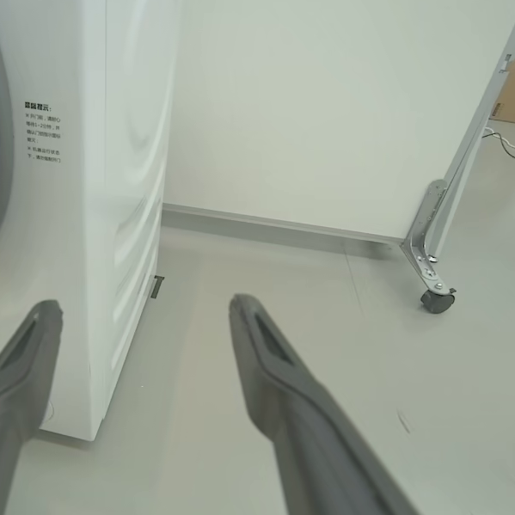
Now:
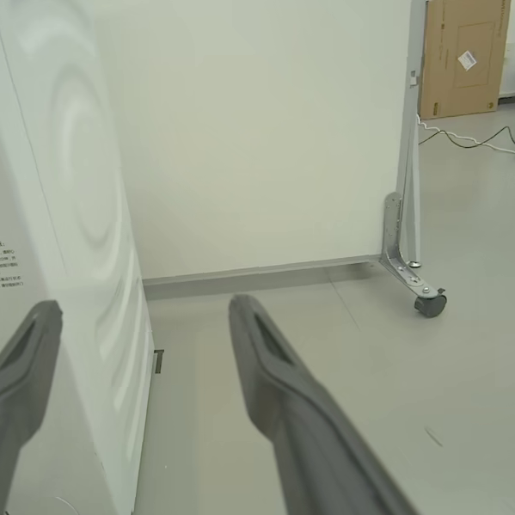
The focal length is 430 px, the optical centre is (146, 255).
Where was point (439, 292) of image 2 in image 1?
[450, 291]
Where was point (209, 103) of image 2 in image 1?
[284, 28]
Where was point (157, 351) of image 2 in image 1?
[158, 277]
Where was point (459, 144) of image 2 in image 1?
[509, 152]
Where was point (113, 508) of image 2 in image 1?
[89, 412]
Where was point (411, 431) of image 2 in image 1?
[386, 413]
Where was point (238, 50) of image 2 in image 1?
out of view
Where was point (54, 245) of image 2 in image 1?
[102, 129]
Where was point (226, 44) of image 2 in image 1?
out of view
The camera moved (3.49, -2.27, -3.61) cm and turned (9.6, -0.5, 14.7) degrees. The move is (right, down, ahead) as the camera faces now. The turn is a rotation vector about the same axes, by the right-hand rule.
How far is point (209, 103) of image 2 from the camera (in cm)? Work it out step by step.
In image 1: (284, 28)
Lens distortion: small
Without the rotation = (284, 28) rotated by (-9.6, 0.5, -14.7) degrees = (229, 87)
Shift in x = 229 - 209 = 20 px
Pixels from centre = 229 - 146 = 83 px
Depth = (focal length * move right - pixels from centre * move ahead) / shift = (430 * 3.49 - 83 * (-3.61)) / 20 = (1500.7 - (-299.63)) / 20 = 1800.33 / 20 = 90.0 cm
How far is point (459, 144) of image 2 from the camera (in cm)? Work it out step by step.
In image 1: (509, 152)
Lens distortion: too large to triangulate
Depth by eye: about 194.6 cm
